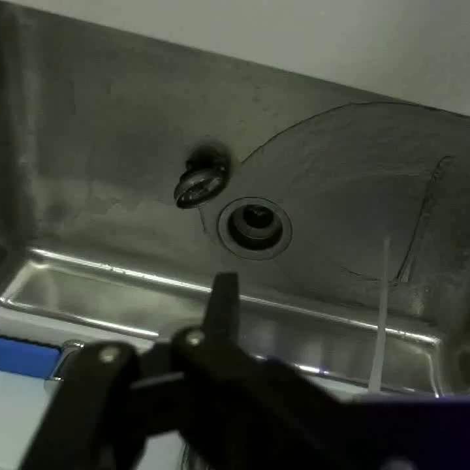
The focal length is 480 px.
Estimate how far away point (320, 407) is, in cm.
8.5
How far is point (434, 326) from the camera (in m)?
0.790
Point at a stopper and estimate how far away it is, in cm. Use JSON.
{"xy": [201, 187], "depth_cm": 66.7}
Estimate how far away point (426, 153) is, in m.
0.633
